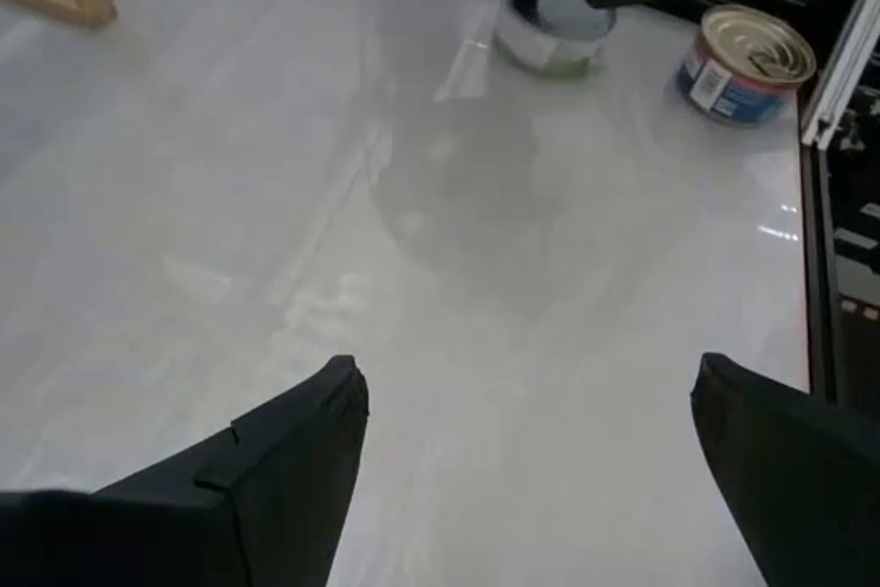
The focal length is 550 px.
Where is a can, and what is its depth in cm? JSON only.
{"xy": [751, 59], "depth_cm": 37.3}
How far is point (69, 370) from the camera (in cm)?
23.0
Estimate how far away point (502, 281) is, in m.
0.293
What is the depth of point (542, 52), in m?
0.383
